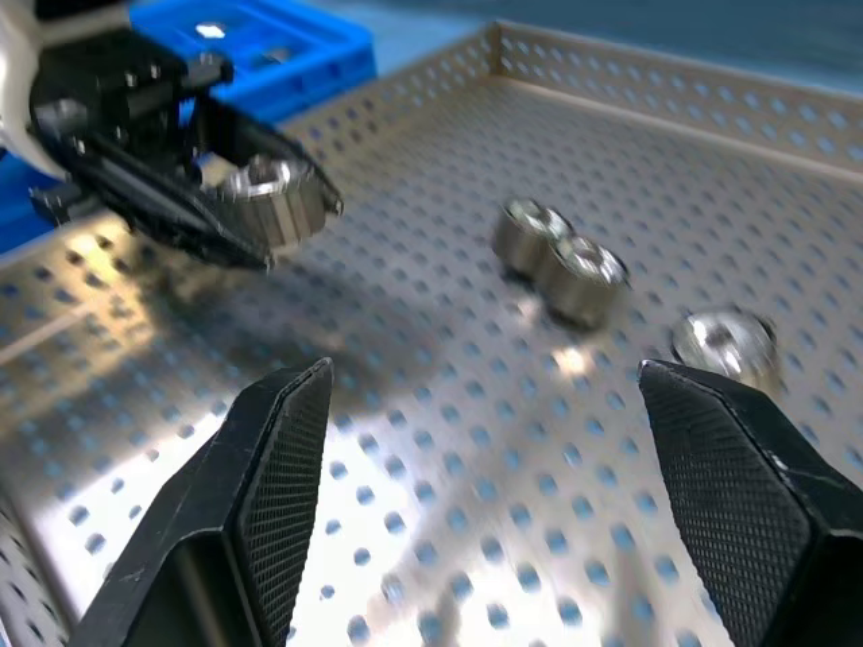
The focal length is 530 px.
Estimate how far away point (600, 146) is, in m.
0.35
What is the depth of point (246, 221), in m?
0.19
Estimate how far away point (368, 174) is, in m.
0.34
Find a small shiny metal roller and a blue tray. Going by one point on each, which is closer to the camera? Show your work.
Small shiny metal roller: at (529, 225), depth ≈ 26.1 cm
Blue tray: at (274, 81), depth ≈ 35.2 cm
Comparison: 26.1 < 35.2
Closer: small shiny metal roller
